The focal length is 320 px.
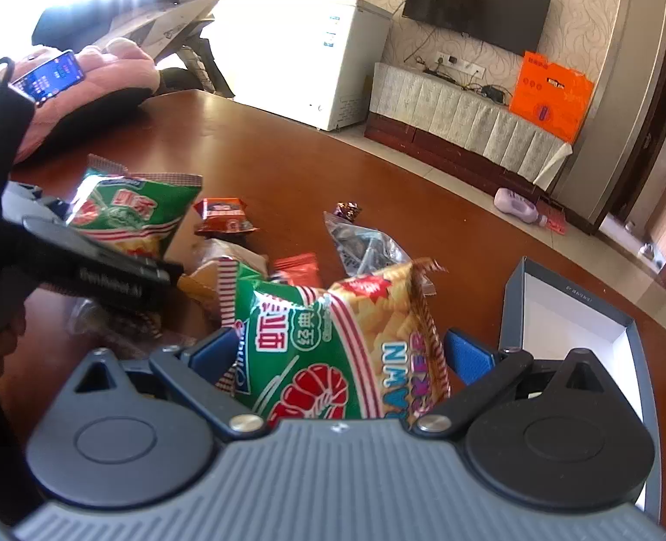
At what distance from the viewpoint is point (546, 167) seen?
4.553ft

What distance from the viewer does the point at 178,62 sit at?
1.11 metres

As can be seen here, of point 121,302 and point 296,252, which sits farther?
point 296,252

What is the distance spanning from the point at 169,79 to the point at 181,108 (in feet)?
2.49

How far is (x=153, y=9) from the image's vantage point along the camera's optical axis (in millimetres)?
662

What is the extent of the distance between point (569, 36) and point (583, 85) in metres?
0.61

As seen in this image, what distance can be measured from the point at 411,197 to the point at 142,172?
0.35m

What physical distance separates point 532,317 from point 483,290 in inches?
2.33

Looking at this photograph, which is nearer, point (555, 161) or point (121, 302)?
point (121, 302)

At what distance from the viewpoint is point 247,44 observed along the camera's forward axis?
5.723ft

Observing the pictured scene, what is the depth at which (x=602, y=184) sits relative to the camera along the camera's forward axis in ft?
4.96

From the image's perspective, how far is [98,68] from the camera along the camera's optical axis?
363mm

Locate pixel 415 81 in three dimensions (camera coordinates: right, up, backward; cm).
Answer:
(47.3, 107.7, -157.8)

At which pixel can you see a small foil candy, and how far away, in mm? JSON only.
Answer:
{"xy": [347, 210], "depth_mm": 303}

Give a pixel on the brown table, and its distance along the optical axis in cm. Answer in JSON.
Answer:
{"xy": [267, 160], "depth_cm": 41.8}

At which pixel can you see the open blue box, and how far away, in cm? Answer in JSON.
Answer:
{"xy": [574, 315], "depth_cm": 27.2}

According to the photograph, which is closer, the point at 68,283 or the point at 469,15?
the point at 68,283

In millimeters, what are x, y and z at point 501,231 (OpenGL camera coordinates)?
(232, 52, -400)

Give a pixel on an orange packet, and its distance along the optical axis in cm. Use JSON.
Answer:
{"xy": [224, 214], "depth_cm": 26.7}

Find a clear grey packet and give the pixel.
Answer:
(362, 246)

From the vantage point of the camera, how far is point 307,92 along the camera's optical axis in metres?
1.74

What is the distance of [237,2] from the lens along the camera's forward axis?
157.2 cm
